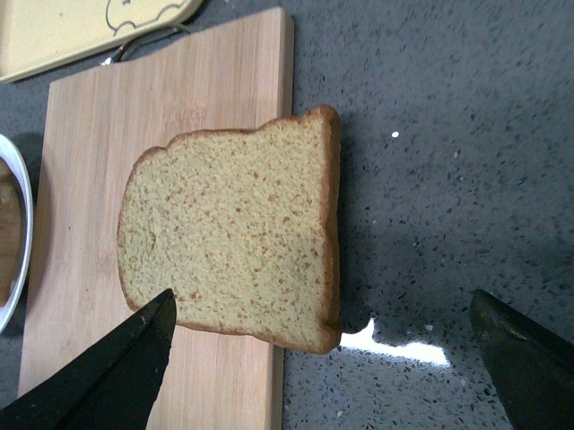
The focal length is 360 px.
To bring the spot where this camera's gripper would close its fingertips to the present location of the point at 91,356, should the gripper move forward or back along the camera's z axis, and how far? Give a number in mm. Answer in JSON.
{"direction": "back", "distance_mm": 28}

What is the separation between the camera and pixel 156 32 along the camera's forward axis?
0.270m

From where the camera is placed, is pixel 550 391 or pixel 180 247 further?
pixel 180 247

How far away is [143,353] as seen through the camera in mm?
81

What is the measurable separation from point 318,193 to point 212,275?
0.071m

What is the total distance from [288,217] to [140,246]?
10.1 centimetres

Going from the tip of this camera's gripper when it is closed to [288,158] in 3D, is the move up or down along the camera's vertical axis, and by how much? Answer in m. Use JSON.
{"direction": "up", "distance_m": 0.052}

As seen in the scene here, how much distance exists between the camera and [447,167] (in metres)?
0.169

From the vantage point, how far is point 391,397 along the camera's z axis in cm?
16.9

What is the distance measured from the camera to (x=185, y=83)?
23.5 centimetres

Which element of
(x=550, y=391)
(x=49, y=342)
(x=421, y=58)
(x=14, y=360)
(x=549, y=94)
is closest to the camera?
(x=550, y=391)

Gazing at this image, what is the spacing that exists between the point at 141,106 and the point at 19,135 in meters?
0.198

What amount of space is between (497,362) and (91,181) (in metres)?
0.280

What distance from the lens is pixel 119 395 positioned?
73mm

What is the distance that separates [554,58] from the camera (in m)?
0.154

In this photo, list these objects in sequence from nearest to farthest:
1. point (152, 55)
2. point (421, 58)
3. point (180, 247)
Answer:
1. point (421, 58)
2. point (180, 247)
3. point (152, 55)

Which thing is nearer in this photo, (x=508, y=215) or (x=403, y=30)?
(x=508, y=215)

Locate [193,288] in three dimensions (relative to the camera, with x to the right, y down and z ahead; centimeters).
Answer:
(-5.1, 3.7, 19.2)

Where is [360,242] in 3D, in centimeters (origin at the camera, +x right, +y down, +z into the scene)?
(3.7, 1.2, 18.4)

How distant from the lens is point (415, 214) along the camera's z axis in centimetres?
17.3

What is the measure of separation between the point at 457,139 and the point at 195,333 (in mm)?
175

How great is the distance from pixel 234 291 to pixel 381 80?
0.135 meters

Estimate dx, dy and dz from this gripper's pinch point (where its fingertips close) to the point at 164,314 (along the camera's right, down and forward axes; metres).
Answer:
(-0.039, 0.002, -0.009)

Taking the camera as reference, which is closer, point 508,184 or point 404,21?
point 508,184

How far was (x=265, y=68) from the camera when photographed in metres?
0.206

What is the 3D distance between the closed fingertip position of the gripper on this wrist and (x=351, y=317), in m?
0.090

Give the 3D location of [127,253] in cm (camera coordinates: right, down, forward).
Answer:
(-9.8, 2.1, 21.9)
